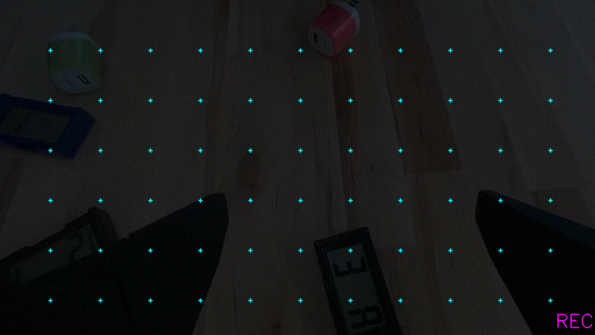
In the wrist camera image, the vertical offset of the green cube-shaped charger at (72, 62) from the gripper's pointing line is 2.6 centimeters up.
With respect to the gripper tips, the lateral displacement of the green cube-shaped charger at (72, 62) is 19.5 centimeters left.
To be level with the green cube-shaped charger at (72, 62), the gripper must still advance 15.2 centimeters.
